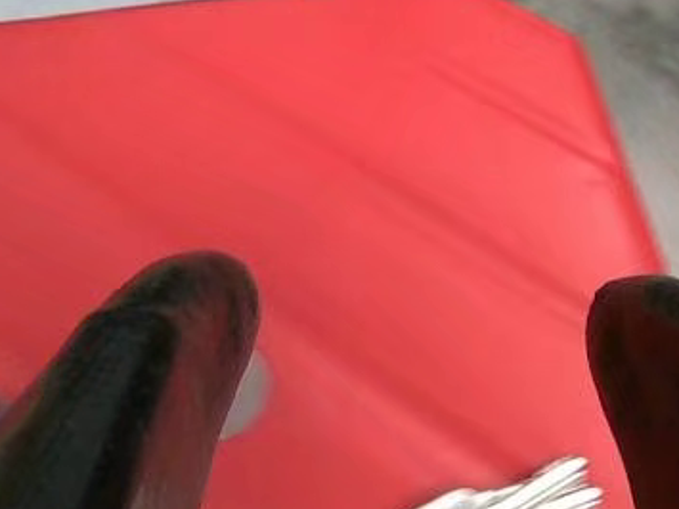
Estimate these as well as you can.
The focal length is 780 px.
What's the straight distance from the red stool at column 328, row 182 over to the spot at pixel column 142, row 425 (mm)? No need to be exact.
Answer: About 179 mm, straight-line.
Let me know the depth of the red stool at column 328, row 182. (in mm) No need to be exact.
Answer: The camera is 237 mm from the red stool at column 328, row 182.
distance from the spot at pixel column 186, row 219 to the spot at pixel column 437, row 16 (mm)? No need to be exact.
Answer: About 114 mm apart.
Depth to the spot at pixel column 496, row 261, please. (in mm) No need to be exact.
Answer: 227 mm, roughly.
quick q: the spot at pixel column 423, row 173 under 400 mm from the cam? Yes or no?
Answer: yes
